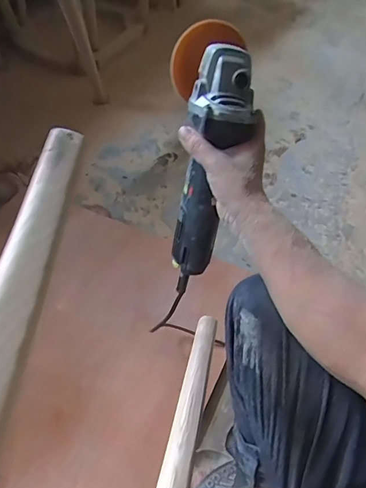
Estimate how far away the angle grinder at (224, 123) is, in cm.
52.1
